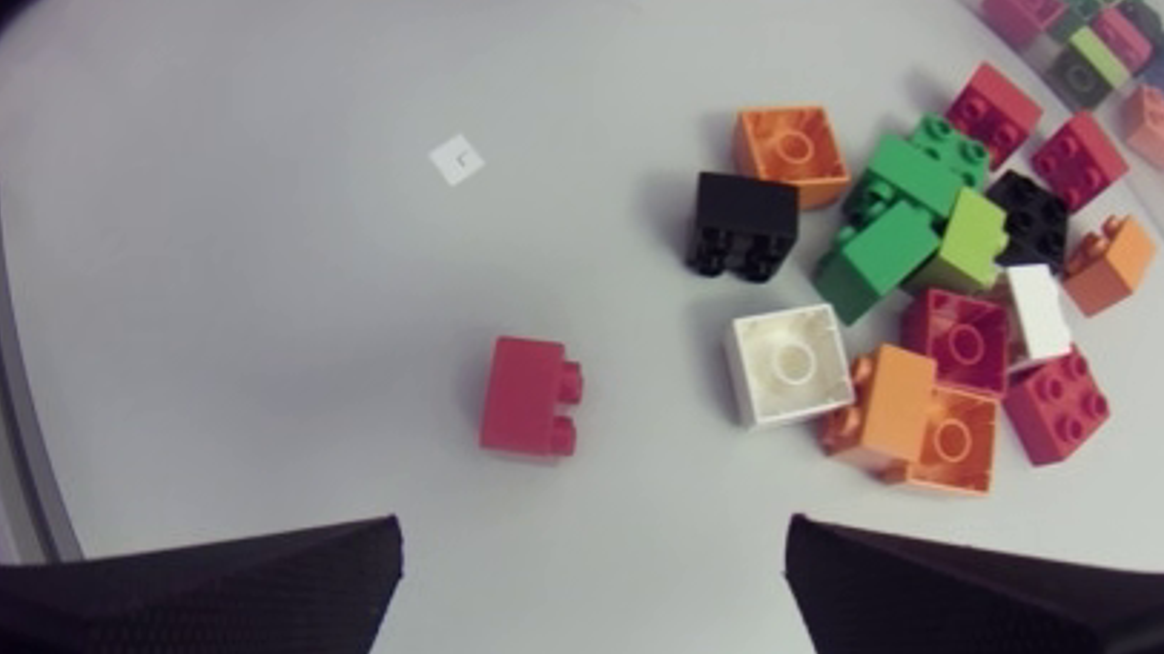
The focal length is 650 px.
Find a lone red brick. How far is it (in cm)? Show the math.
Pixel: (534, 397)
Endpoints: (525, 454), (538, 340)
Size in the image = √((538 − 525)² + (454 − 340)²) = 115 px
Real size ≈ 3.1 cm
Distance from the camera = focal length × real size ÷ size in the image = 650 × 3.1 ÷ 115 = 17.5 cm
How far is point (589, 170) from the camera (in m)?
0.227
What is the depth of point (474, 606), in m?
0.192
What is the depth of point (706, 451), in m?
0.202
